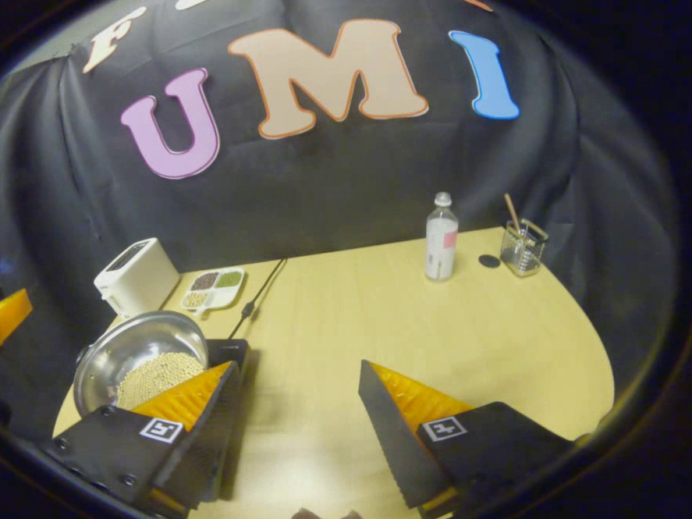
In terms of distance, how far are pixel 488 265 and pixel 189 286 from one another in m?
0.760

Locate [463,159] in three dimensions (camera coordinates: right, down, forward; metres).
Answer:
(0.288, -0.262, 0.504)

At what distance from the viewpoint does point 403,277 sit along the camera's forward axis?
1.731 feet

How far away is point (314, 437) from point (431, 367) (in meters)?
0.205

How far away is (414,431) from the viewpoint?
72 mm

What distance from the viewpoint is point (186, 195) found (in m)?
0.490

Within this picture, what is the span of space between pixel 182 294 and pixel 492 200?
2.857 ft

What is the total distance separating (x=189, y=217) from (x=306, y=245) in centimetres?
31.2

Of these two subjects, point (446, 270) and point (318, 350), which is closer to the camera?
point (318, 350)

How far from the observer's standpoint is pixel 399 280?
52.2 centimetres

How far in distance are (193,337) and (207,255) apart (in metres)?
0.385

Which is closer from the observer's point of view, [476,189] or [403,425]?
[403,425]

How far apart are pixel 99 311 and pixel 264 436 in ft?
2.457

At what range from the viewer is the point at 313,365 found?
369mm

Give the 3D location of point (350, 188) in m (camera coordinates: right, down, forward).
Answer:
(0.015, -0.180, 0.543)

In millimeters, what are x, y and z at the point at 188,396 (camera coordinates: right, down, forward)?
(-73, 77, 86)

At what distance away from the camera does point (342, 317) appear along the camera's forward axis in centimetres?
45.6

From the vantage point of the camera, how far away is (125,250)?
46.6 cm

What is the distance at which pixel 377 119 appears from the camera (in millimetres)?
442

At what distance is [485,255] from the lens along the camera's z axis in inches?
21.44

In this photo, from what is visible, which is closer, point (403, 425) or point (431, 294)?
point (403, 425)
